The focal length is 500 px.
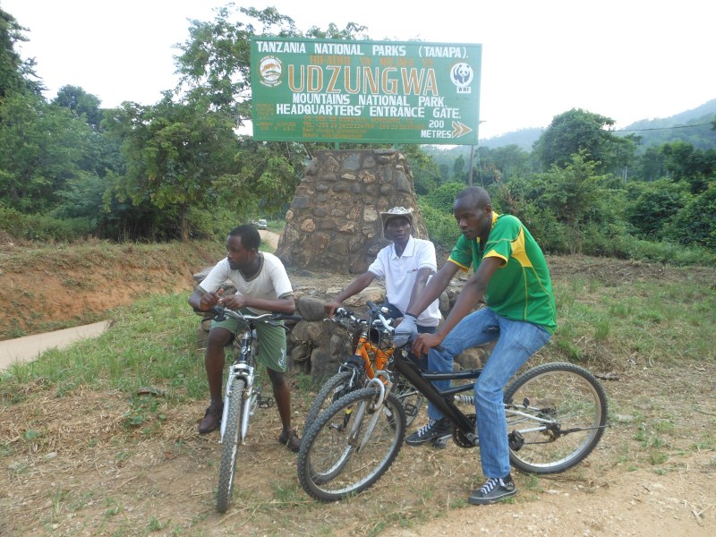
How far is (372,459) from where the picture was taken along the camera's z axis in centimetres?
317

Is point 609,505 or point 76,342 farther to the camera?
point 76,342

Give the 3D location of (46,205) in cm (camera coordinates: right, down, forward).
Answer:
(-1036, -210, 1655)

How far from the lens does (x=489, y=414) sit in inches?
115

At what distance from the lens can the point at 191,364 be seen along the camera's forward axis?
218 inches

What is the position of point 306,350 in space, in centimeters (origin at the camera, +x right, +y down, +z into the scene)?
(-55, 87, 530)

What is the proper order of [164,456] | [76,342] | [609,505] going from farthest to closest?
[76,342] → [164,456] → [609,505]

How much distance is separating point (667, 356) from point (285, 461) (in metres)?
4.72

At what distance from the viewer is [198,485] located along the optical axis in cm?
334

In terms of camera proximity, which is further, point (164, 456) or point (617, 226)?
point (617, 226)

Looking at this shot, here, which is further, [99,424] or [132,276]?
[132,276]

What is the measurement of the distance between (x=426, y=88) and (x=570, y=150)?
90.4 feet

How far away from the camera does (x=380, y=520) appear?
2.85 meters

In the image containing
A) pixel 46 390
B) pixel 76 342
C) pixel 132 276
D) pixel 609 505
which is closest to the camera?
pixel 609 505

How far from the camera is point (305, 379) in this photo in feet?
16.6

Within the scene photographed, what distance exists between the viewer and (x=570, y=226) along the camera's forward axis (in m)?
15.8

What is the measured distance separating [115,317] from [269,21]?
37.8 ft

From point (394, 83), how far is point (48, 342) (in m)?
7.99

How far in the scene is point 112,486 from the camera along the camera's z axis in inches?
133

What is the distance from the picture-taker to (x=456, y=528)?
275cm

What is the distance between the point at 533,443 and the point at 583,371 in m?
0.60

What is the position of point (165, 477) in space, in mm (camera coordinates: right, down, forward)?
(-1342, 1454, 3465)

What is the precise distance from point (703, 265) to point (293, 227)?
38.0 ft
